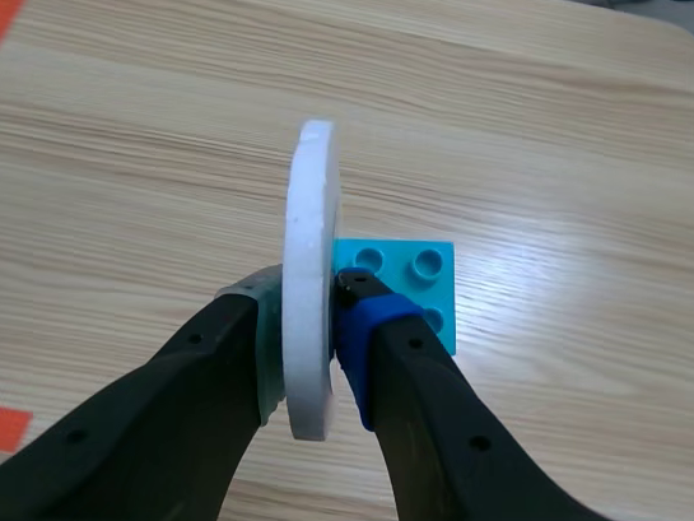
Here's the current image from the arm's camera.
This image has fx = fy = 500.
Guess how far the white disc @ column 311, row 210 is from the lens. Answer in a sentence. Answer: I'd estimate 9.7 cm.
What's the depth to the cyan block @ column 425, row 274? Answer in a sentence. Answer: It's about 14.0 cm away.
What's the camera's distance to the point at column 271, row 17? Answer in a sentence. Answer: It's about 37.7 cm away.
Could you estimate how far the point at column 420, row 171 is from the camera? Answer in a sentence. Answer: It's 33.5 cm away.
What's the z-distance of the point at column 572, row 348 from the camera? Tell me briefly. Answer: Maybe 29.5 cm.
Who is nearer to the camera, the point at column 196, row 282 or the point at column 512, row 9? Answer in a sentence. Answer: It looks like the point at column 196, row 282 is nearer.
